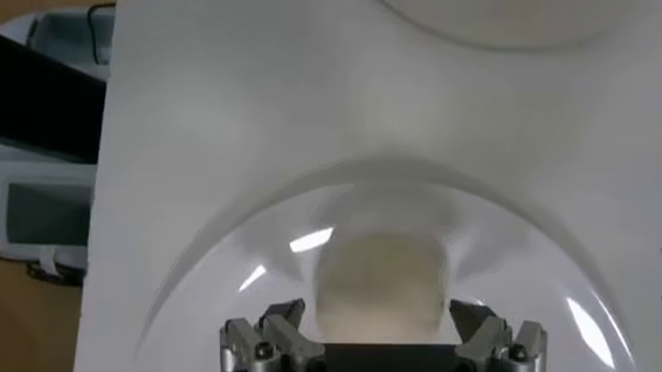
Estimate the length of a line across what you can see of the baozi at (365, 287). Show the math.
Physical size ≈ 8.7 cm
Opposite edges: (315, 287), (447, 287)
Size in the image = 447 - 315 = 132 px
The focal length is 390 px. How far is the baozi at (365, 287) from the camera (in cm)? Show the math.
Distance = focal length × physical size / size in the image = 390 × 8.7 / 132 = 25.7 cm
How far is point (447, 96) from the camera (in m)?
0.281
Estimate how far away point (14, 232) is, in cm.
78.7
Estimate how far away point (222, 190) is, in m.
0.270
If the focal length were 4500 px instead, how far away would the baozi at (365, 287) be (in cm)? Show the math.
Distance = focal length × physical size / size in the image = 4500 × 8.7 / 132 = 296.6 cm
